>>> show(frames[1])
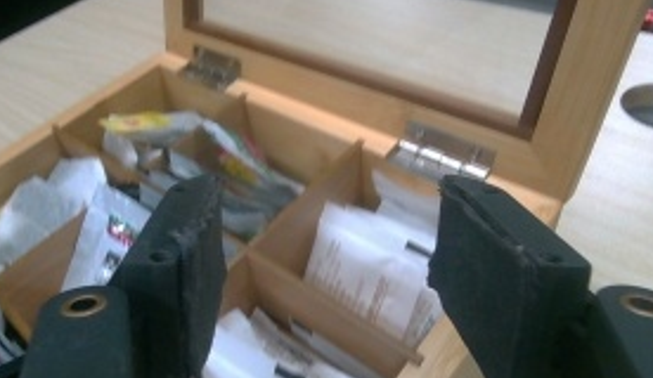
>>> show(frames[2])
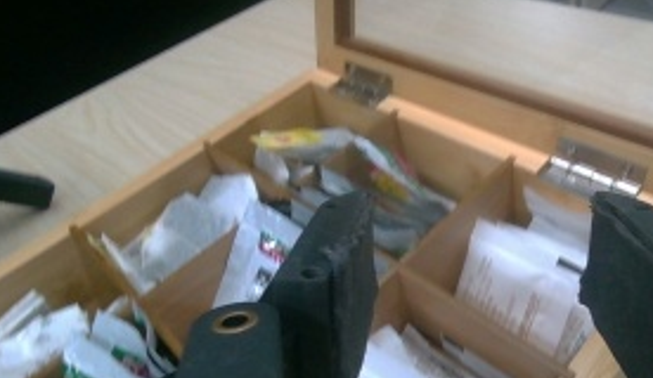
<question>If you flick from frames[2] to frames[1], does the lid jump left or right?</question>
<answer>left</answer>
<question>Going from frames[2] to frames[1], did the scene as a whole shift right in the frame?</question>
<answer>no</answer>
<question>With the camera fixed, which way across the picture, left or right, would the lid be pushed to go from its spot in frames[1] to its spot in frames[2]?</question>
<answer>right</answer>
